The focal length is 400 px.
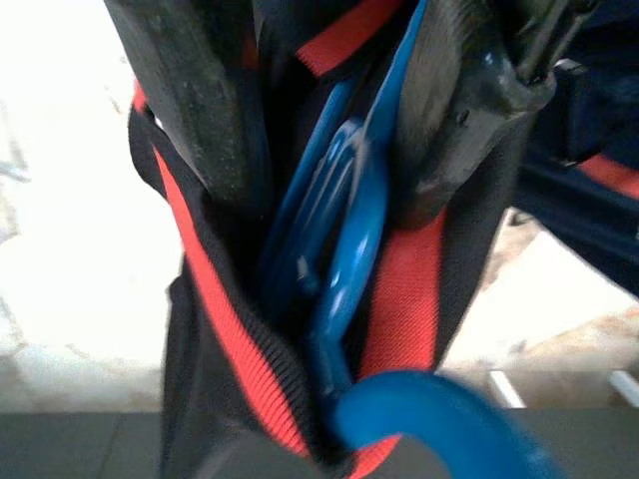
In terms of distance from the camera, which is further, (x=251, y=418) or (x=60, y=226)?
(x=60, y=226)

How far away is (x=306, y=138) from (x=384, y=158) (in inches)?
1.02

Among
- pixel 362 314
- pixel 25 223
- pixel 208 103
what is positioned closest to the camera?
pixel 208 103

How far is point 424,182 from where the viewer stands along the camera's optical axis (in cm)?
7.2

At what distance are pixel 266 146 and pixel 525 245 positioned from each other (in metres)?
1.063

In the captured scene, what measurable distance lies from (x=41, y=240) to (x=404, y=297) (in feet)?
3.414

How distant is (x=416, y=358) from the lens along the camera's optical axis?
7.7cm

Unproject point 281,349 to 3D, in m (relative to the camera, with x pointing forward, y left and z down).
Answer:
(0.065, 0.006, 0.017)

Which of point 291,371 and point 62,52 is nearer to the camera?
point 291,371

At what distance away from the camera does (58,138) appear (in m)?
0.797

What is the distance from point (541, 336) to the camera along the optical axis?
3.786 ft

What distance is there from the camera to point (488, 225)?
3.50 inches

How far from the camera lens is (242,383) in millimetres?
71

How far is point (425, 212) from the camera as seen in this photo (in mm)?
79

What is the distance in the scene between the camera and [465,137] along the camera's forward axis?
0.061 metres

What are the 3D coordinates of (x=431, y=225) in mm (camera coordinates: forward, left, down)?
(86, -24, -4)

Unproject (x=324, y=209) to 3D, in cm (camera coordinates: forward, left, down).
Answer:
(8.2, -0.1, -0.7)

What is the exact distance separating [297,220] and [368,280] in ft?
0.064

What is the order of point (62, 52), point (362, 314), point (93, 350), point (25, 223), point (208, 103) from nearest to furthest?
point (208, 103) < point (362, 314) < point (62, 52) < point (25, 223) < point (93, 350)

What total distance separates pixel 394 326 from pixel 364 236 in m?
0.019

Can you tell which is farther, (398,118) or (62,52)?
(62,52)

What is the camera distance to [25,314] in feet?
3.215

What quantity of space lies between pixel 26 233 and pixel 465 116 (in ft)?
3.503
